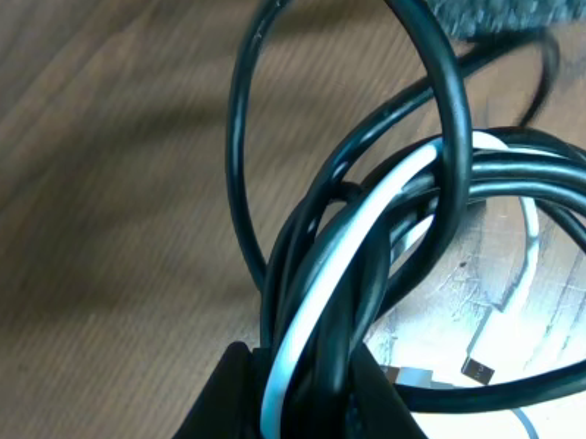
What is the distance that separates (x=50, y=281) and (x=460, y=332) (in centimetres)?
20.1

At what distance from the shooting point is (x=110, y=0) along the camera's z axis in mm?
246

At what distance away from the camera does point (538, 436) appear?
0.773 feet

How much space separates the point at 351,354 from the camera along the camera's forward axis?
88mm

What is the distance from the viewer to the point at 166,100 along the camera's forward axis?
0.795 feet

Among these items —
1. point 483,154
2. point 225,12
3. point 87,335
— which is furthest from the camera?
point 225,12

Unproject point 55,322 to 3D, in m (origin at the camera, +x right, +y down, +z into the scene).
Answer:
(-0.112, 0.048, 0.228)

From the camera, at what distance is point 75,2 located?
24.4cm

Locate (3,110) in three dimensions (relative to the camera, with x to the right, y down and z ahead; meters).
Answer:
(-0.144, -0.054, 0.236)

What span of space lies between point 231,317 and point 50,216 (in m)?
0.100

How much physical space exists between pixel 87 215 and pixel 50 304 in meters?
0.045

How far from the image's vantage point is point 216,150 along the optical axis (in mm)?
241

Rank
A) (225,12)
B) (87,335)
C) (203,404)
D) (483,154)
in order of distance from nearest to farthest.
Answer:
1. (203,404)
2. (483,154)
3. (87,335)
4. (225,12)

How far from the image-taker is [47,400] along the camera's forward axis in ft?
0.735

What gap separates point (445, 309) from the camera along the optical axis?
24.0 centimetres

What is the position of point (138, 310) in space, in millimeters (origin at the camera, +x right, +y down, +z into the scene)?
(-74, 43, 231)

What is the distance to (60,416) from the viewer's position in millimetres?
224

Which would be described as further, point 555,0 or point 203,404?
point 555,0

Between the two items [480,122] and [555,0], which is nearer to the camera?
[555,0]

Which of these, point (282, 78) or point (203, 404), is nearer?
point (203, 404)

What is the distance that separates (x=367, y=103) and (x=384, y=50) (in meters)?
0.032

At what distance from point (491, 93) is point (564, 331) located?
0.130 meters

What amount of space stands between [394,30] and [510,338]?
0.173 m
